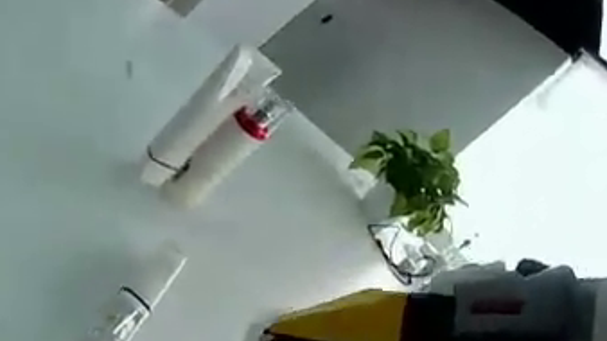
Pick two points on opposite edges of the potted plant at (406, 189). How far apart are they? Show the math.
True size: about 33.9 cm
Opposite edges: (402, 130), (409, 230)
Apparent size = sqrt((409 - 402)^2 + (230 - 130)^2) = 100 px
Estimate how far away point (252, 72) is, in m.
0.355
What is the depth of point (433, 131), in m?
2.629
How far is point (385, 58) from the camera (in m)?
3.002
